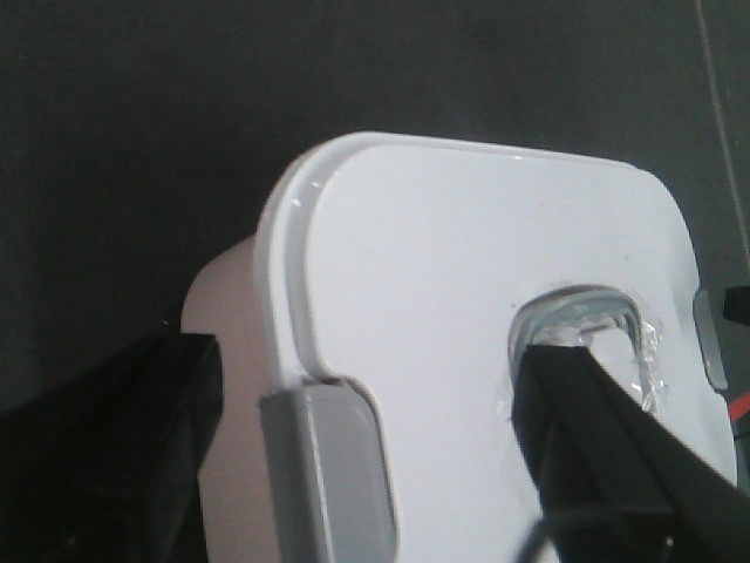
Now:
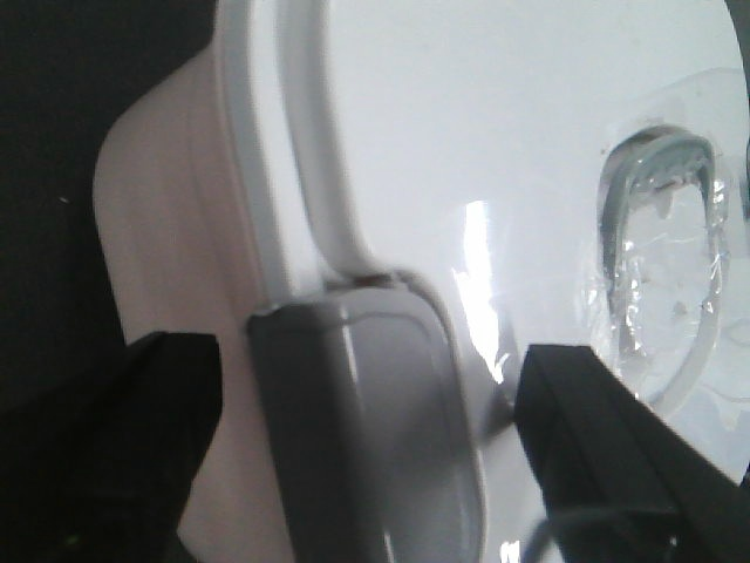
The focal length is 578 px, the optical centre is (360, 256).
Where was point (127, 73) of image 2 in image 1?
[214, 236]
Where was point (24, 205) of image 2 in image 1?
[137, 324]
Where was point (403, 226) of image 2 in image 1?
[349, 349]
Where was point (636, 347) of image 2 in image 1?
hidden
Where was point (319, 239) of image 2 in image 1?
[299, 354]
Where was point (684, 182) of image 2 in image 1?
[606, 326]
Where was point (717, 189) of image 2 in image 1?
[645, 332]
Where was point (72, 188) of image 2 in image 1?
[169, 313]
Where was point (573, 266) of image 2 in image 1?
[485, 382]
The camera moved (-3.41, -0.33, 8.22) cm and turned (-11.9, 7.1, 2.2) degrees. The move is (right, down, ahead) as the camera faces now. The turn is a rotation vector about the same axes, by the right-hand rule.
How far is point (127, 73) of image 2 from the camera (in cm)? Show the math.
In image 1: (214, 236)
Lens distortion: small
Corrected for the turn = (214, 236) rotated by (11.9, -7.1, -2.2) degrees = (126, 117)
Disparity in y = 117 - 73 = 44 px
Pixels from centre = 117 - 256 = -139 px
Depth = (focal length * move down - pixels from centre * move ahead) / disparity = (578 * (-0.33) - (-139) * 8.22) / 44 = (-190.74 - (-1142.58)) / 44 = 951.84 / 44 = 21.6 cm
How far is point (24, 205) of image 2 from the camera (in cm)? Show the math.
In image 1: (137, 324)
Lens distortion: small
Corrected for the turn = (137, 324) rotated by (11.9, -7.1, -2.2) degrees = (52, 214)
Disparity in x = 52 - 24 = 28 px
Pixels from centre = 52 - 360 = -308 px
Depth = (focal length * move right - pixels from centre * move ahead) / disparity = (578 * (-3.41) - (-308) * 8.22) / 28 = (-1970.98 - (-2531.76)) / 28 = 560.78 / 28 = 20.0 cm
